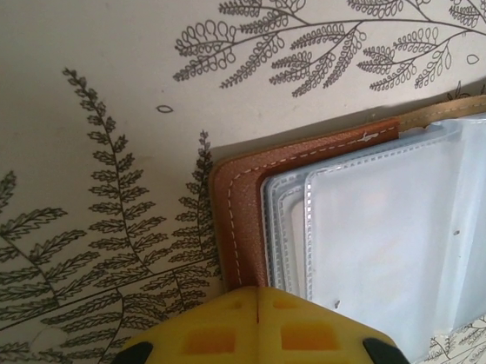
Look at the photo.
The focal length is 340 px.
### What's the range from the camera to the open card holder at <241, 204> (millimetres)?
83

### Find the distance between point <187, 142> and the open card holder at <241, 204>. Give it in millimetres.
20

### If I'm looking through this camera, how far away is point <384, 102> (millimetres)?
97

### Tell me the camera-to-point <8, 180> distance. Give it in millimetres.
62

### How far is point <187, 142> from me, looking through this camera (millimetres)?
75

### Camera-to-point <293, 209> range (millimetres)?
86

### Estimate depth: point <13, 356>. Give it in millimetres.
74

